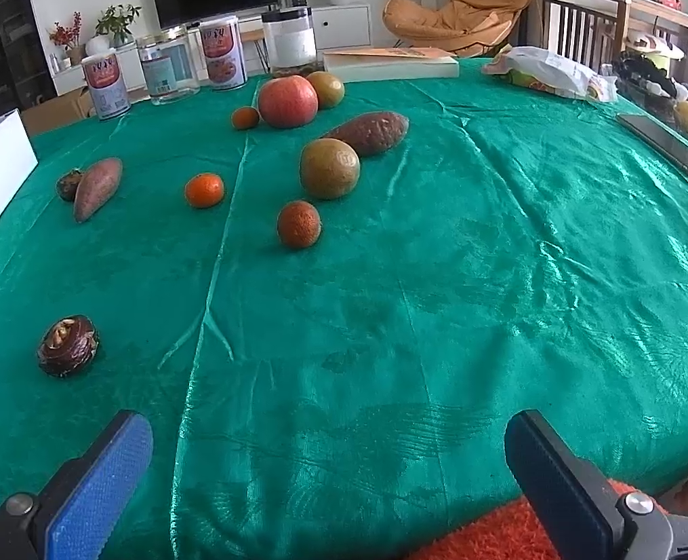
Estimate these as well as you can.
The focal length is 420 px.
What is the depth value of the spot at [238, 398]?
20.2 centimetres
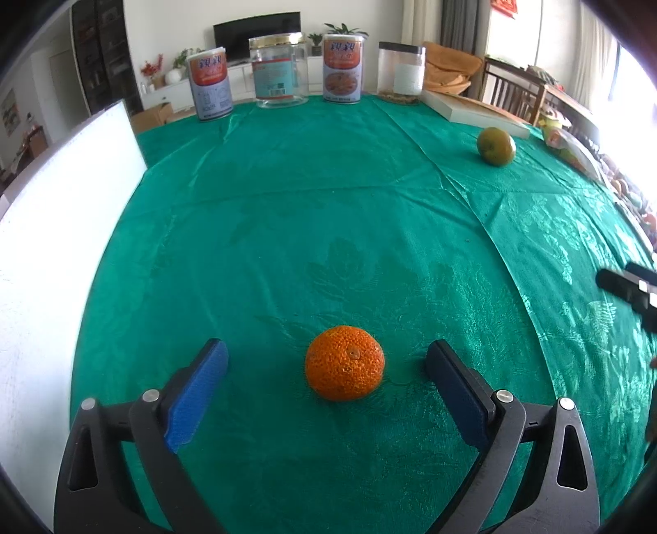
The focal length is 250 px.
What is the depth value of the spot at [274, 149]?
23.5 centimetres
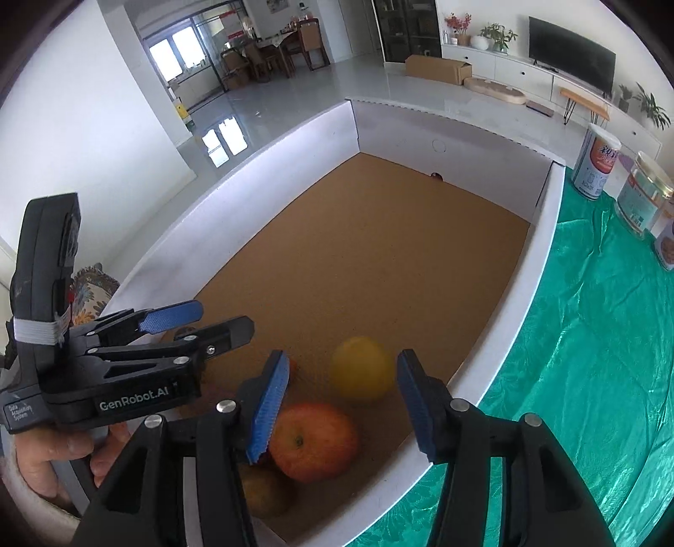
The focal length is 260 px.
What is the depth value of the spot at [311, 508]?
16.3 centimetres
